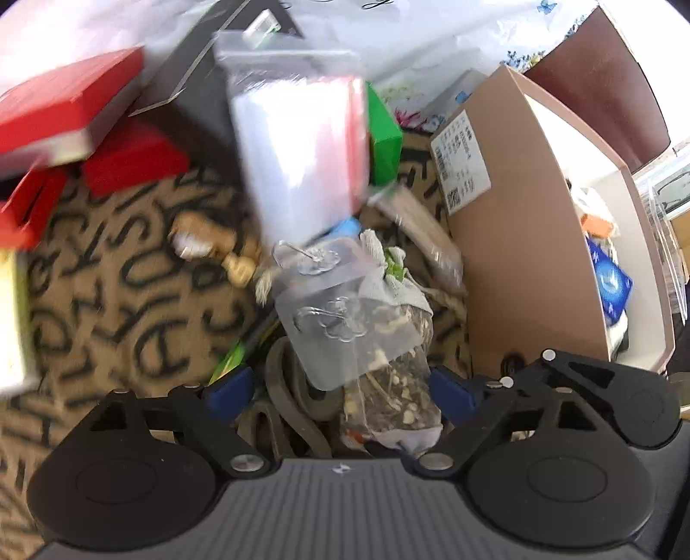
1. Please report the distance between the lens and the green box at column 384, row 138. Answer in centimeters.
18.9 cm
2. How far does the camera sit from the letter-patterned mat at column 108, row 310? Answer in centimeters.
14.5 cm
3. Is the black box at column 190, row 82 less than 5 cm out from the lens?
No
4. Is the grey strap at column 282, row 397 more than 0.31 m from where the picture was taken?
No
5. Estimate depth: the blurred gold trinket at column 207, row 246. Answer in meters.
0.174 m
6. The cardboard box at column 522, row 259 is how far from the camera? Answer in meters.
0.189 m
